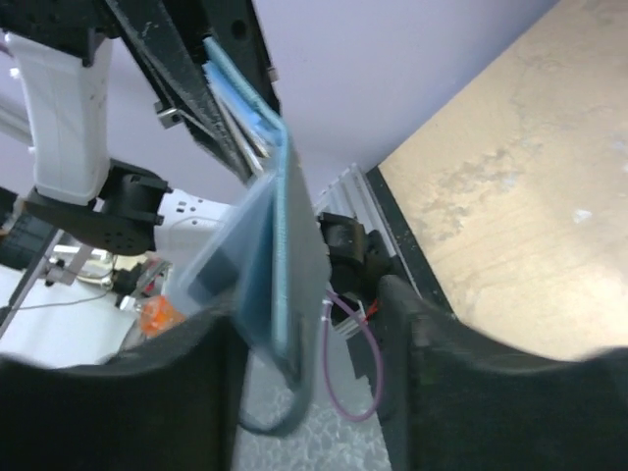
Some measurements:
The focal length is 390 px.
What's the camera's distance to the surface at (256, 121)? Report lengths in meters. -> Depth: 0.145 m.
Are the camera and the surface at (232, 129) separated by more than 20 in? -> No.
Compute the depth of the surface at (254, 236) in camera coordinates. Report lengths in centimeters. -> Somewhere near 12.2 cm.
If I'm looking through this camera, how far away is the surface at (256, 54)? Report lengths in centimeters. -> It's 19.9 cm away.
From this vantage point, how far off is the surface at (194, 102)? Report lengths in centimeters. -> 18.9 cm or so.
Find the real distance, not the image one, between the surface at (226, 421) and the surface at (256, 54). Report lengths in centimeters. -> My estimate is 17.3 cm.
